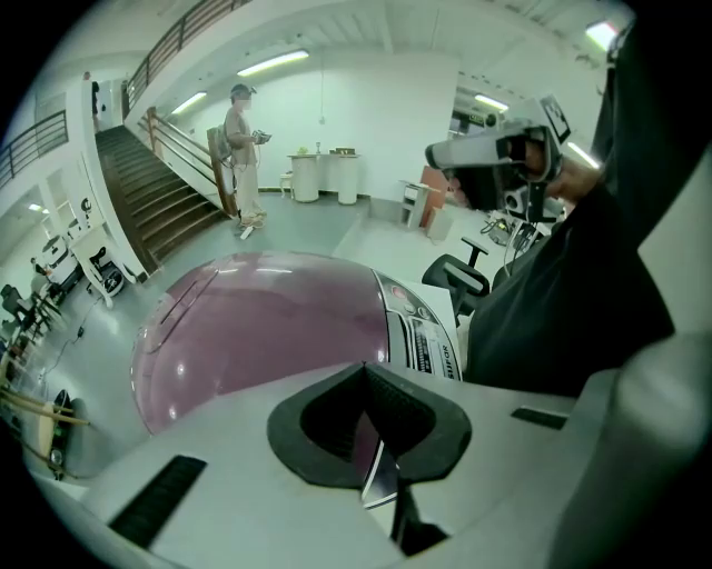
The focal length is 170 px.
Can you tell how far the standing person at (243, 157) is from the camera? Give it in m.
1.422 m
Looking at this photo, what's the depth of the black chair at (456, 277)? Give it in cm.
81.2 cm
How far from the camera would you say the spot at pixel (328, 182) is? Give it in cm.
272.5 cm
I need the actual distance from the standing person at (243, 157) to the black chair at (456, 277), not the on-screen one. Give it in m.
2.404 m
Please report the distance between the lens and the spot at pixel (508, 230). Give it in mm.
2615 mm
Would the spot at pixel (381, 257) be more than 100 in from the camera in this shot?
nope
